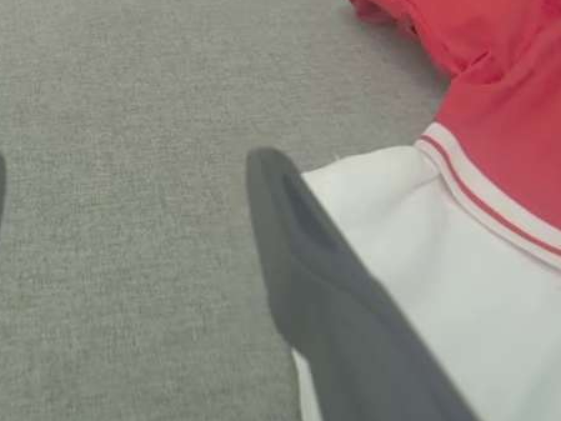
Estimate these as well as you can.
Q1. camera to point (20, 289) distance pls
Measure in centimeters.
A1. 18.4cm.

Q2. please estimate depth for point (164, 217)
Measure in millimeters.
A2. 215mm.

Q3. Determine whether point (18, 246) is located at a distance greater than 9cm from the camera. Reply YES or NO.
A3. YES.

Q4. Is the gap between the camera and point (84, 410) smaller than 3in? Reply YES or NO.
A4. NO.

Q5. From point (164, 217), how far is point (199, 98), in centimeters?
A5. 7.4cm.

